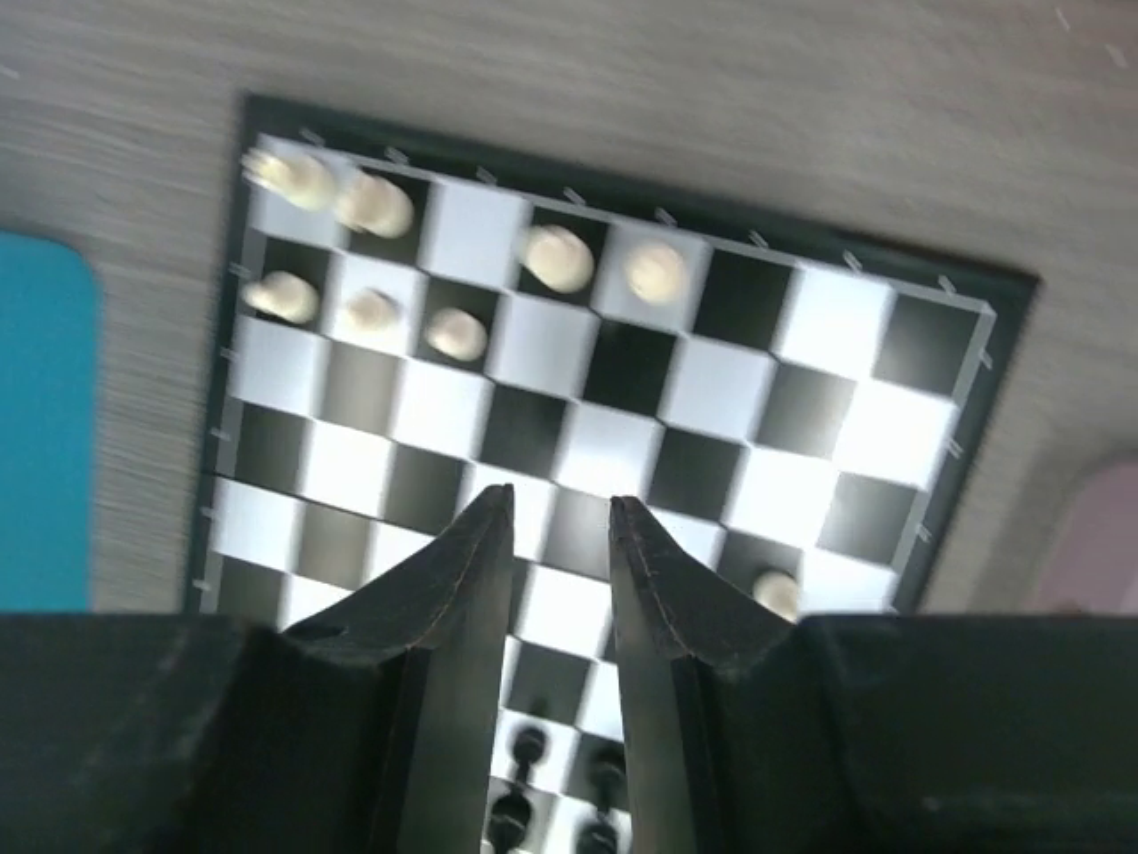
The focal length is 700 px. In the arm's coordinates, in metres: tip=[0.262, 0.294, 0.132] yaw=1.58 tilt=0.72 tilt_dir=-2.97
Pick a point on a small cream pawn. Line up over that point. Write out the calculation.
Small cream pawn: at (452, 333)
Spot straight below the gripper: (603, 430)
Error right in the picture ~ -0.053 m
Error up in the picture ~ 0.033 m
Picture right, in the arm's axes = (cos(yaw), sin(yaw)) = (cos(1.58), sin(1.58)) = (-0.009, 1.000)
Picture up, in the arm's axes = (-sin(yaw), cos(yaw)) = (-1.000, -0.009)
Move = error right * picture right + error up * picture up = -0.053 * (-0.009, 1.000) + 0.033 * (-1.000, -0.009) = (-0.033, -0.053) m
Target = tip + move = (0.262, 0.294) + (-0.033, -0.053) = (0.229, 0.241) m
Length of the move = sqrt((-0.033)**2 + (-0.053)**2) = 0.062 m
Lined up before moving (within 0.02 m)? 0.062 >= 0.02, so no
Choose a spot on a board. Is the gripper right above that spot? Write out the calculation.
Board: at (792, 410)
Spot straight below the gripper: (603, 430)
Error right in the picture ~ 0.065 m
Error up in the picture ~ 0.008 m
Picture right, in the arm's axes = (cos(yaw), sin(yaw)) = (cos(1.58), sin(1.58)) = (-0.009, 1.000)
Picture up, in the arm's axes = (-sin(yaw), cos(yaw)) = (-1.000, -0.009)
Move = error right * picture right + error up * picture up = 0.065 * (-0.009, 1.000) + 0.008 * (-1.000, -0.009) = (-0.009, 0.065) m
Target = tip + move = (0.262, 0.294) + (-0.009, 0.065) = (0.253, 0.359) m
Length of the move = sqrt((-0.009)**2 + 0.065**2) = 0.066 m
Lined up (within 0.02 m)? 0.066 >= 0.02, so no
